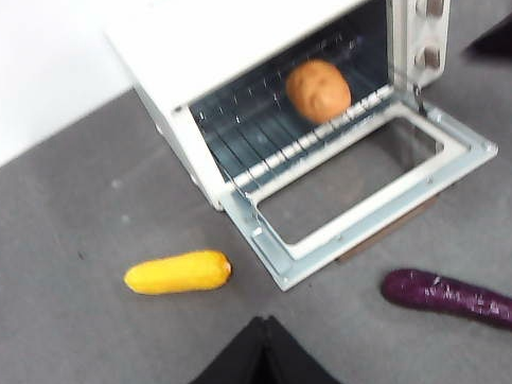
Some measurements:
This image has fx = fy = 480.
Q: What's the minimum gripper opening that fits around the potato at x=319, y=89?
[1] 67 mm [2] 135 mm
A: [1] 67 mm
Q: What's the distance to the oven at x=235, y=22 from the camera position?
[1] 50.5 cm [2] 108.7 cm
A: [1] 50.5 cm
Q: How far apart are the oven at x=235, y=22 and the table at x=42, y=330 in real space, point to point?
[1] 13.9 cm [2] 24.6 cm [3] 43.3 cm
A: [3] 43.3 cm
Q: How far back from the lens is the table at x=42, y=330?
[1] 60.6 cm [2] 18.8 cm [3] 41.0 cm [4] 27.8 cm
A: [1] 60.6 cm
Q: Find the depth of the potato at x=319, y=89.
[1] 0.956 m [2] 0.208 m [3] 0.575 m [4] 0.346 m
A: [3] 0.575 m
